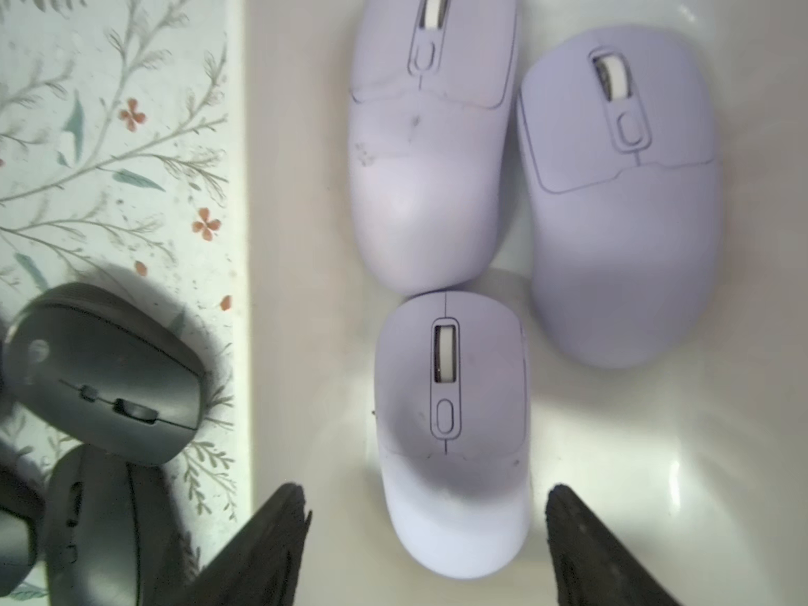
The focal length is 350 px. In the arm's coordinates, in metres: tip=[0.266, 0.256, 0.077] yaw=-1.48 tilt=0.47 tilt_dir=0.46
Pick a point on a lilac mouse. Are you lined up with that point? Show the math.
Lilac mouse: at (452, 386)
Spot straight below the gripper: (438, 471)
Error right in the picture ~ 0.003 m
Error up in the picture ~ 0.027 m
Picture right, in the arm's axes = (cos(yaw), sin(yaw)) = (cos(-1.48), sin(-1.48)) = (0.091, -0.996)
Picture up, in the arm's axes = (-sin(yaw), cos(yaw)) = (0.996, 0.091)
Move = error right * picture right + error up * picture up = 0.003 * (0.091, -0.996) + 0.027 * (0.996, 0.091) = (0.027, -0.001) m
New position = tip + move = (0.266, 0.256) + (0.027, -0.001) = (0.293, 0.255) m
Distance to move = sqrt(0.027**2 + (-0.001)**2) = 0.027 m
Lined up (within 0.02 m)? 0.027 >= 0.02, so no
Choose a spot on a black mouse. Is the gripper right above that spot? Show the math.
Black mouse: at (107, 376)
Spot straight below the gripper: (438, 471)
Error right in the picture ~ -0.148 m
Error up in the picture ~ 0.020 m
Picture right, in the arm's axes = (cos(yaw), sin(yaw)) = (cos(-1.48), sin(-1.48)) = (0.091, -0.996)
Picture up, in the arm's axes = (-sin(yaw), cos(yaw)) = (0.996, 0.091)
Move = error right * picture right + error up * picture up = -0.148 * (0.091, -0.996) + 0.020 * (0.996, 0.091) = (0.006, 0.149) m
New position = tip + move = (0.266, 0.256) + (0.006, 0.149) = (0.272, 0.405) m
Distance to move = sqrt(0.006**2 + 0.149**2) = 0.149 m
Lined up (within 0.02 m)? 0.149 >= 0.02, so no
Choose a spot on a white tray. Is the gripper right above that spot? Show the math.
White tray: at (714, 463)
Spot straight below the gripper: (438, 471)
Error right in the picture ~ 0.106 m
Error up in the picture ~ -0.008 m (measured in the arm's xy plane; from this camera angle, the point appears above the landing spot)
Picture right, in the arm's axes = (cos(yaw), sin(yaw)) = (cos(-1.48), sin(-1.48)) = (0.091, -0.996)
Picture up, in the arm's axes = (-sin(yaw), cos(yaw)) = (0.996, 0.091)
Move = error right * picture right + error up * picture up = 0.106 * (0.091, -0.996) + (-0.008) * (0.996, 0.091) = (0.002, -0.106) m
New position = tip + move = (0.266, 0.256) + (0.002, -0.106) = (0.268, 0.150) m
Distance to move = sqrt(0.002**2 + (-0.106)**2) = 0.106 m
Lined up (within 0.02 m)? 0.106 >= 0.02, so no
